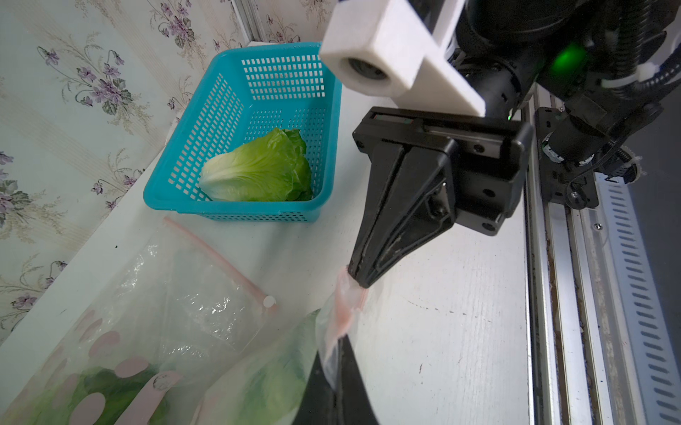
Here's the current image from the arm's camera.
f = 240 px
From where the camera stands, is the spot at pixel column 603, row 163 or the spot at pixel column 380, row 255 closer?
The spot at pixel column 380, row 255, by the look of it.
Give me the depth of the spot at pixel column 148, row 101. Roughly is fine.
Somewhere near 0.51 m.
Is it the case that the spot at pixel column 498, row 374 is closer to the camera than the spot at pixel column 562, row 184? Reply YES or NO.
YES.
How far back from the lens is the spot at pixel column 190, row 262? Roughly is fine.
About 0.38 m from the camera.
